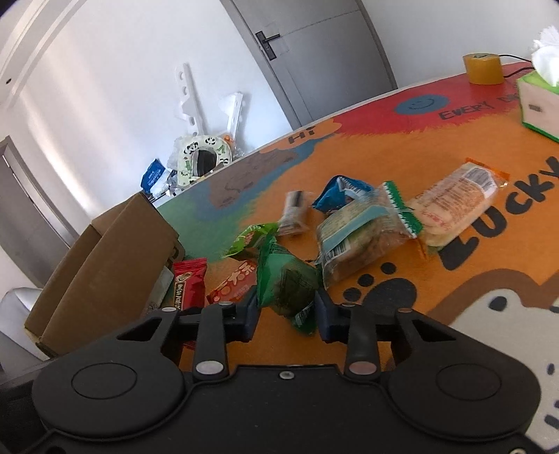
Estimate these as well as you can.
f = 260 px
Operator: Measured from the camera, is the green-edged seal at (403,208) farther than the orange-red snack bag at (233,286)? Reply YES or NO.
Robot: NO.
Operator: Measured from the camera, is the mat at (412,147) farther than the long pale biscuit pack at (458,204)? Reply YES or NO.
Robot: YES.
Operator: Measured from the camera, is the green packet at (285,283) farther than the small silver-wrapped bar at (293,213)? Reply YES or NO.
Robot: NO.
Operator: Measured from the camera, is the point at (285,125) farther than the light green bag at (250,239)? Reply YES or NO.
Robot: YES.
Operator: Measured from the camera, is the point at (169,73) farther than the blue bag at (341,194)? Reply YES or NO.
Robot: YES.
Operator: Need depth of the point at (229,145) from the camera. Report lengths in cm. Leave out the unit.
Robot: 161.9
